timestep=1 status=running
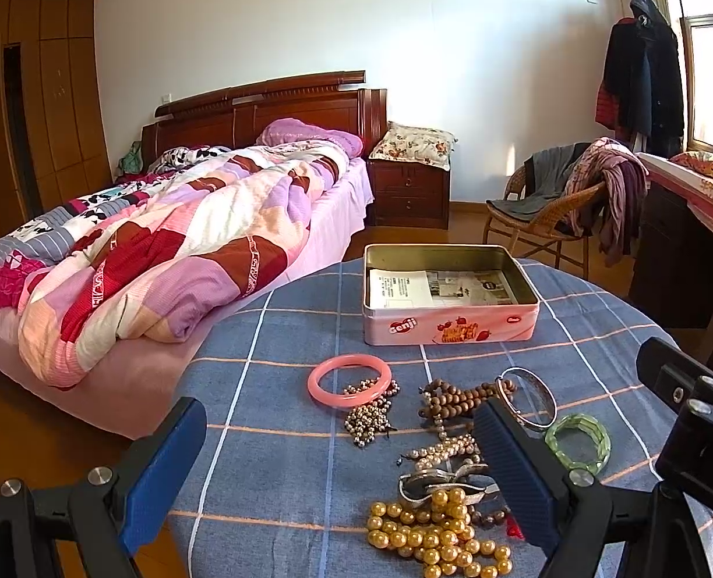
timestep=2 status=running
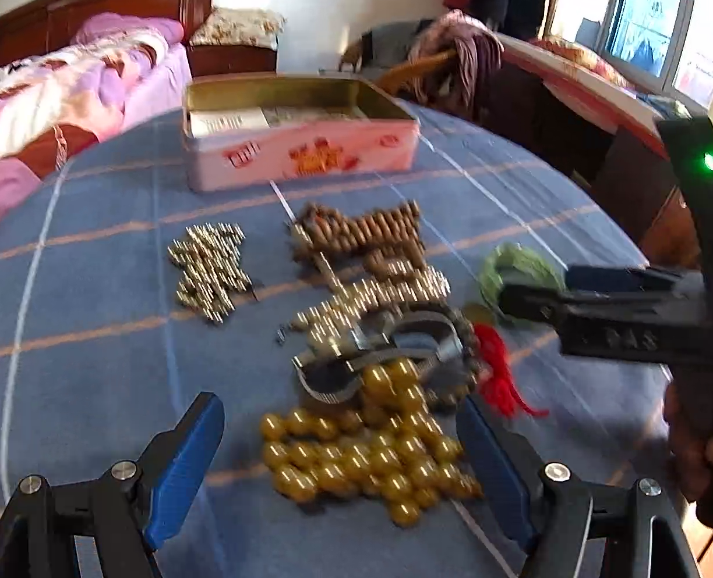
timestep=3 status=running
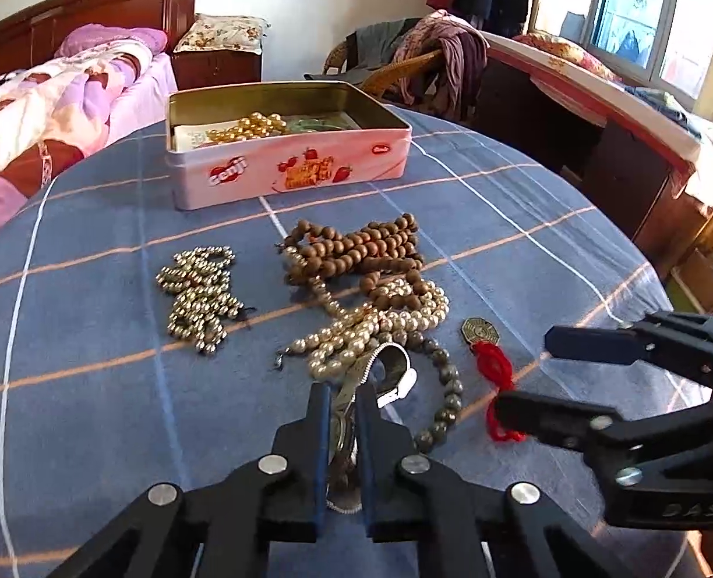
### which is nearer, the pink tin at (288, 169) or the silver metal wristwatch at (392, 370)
the silver metal wristwatch

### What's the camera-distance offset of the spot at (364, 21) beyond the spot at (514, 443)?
1.89 m

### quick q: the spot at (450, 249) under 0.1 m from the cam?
no

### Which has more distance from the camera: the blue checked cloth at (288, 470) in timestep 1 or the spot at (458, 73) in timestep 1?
the spot at (458, 73) in timestep 1

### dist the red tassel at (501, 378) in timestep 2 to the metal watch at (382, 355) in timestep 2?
0.07 m

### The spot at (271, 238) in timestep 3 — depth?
0.22 m

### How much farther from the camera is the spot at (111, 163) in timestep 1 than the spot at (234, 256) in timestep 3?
2.64 m

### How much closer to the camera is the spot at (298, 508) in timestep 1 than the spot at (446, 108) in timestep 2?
0.95 m

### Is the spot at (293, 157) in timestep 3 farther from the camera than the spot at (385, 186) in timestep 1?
no

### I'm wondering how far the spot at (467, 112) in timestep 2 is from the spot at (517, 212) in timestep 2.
1.02 m

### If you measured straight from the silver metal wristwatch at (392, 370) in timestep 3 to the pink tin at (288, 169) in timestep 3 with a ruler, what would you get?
0.18 m

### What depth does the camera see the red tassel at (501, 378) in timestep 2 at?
0.16 m

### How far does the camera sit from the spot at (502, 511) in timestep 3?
0.06 m

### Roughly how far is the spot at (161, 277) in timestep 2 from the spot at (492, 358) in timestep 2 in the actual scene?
0.18 m

